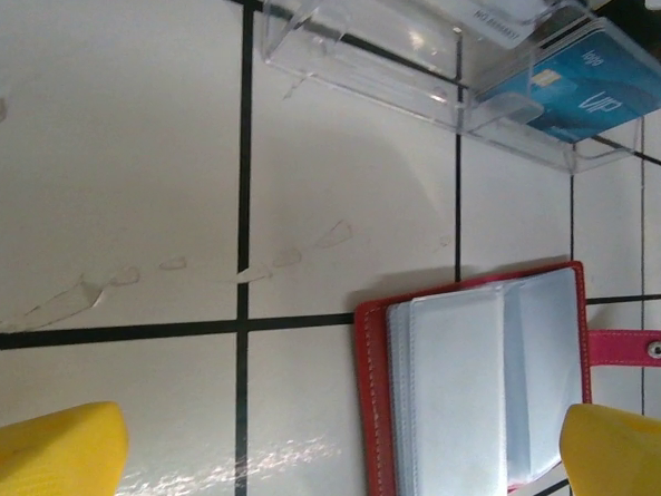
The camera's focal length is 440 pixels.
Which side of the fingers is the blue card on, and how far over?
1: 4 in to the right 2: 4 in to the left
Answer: 1: 4 in to the right
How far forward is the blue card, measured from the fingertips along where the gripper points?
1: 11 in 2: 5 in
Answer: 2: 5 in
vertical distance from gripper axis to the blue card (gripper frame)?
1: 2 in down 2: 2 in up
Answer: 2: 2 in up
